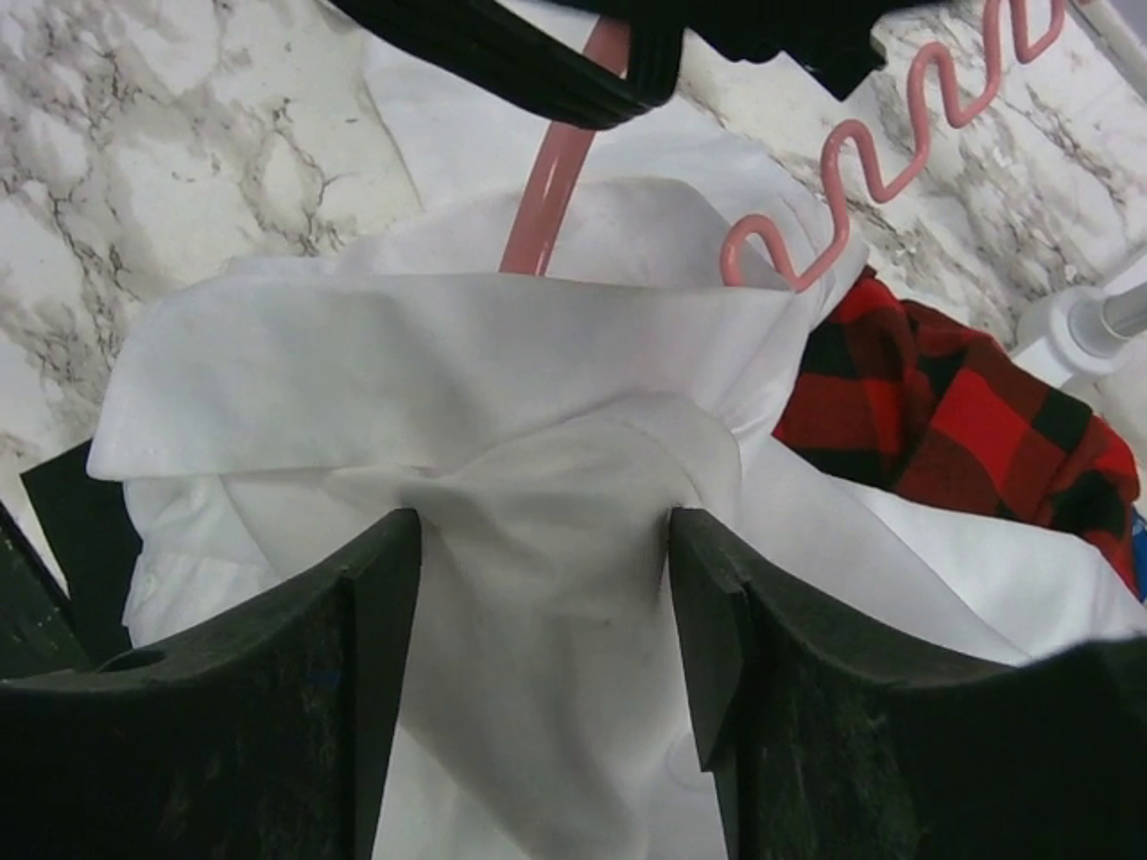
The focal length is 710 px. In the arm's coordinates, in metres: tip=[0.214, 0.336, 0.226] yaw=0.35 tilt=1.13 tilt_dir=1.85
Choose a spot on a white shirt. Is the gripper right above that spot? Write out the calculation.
White shirt: pixel (540, 359)
Spot straight below the gripper: (544, 519)
Error right in the image: about 0.000 m
Error up in the image: about 0.039 m
Image right, in the arm's axes = (cos(yaw), sin(yaw)) = (cos(0.35), sin(0.35)) = (0.939, 0.343)
Image up, in the arm's axes = (-sin(yaw), cos(yaw)) = (-0.343, 0.939)
Move = error right * image right + error up * image up = 0.000 * (0.939, 0.343) + 0.039 * (-0.343, 0.939) = (-0.013, 0.037) m
New position = tip + move = (0.214, 0.336) + (-0.013, 0.037) = (0.201, 0.373) m
Length of the move = sqrt((-0.013)^2 + 0.037^2) = 0.039 m
Lined up (within 0.02 m)? 0.039 >= 0.02, so no
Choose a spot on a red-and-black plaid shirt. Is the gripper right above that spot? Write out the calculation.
Red-and-black plaid shirt: pixel (950, 396)
Spot straight below the gripper: (544, 519)
Error right in the image: about 0.157 m
Error up in the image: about 0.054 m
Image right, in the arm's axes = (cos(yaw), sin(yaw)) = (cos(0.35), sin(0.35)) = (0.939, 0.343)
Image up, in the arm's axes = (-sin(yaw), cos(yaw)) = (-0.343, 0.939)
Move = error right * image right + error up * image up = 0.157 * (0.939, 0.343) + 0.054 * (-0.343, 0.939) = (0.129, 0.105) m
New position = tip + move = (0.214, 0.336) + (0.129, 0.105) = (0.343, 0.441) m
Length of the move = sqrt(0.129^2 + 0.105^2) = 0.166 m
Lined up (within 0.02 m)? 0.166 >= 0.02, so no
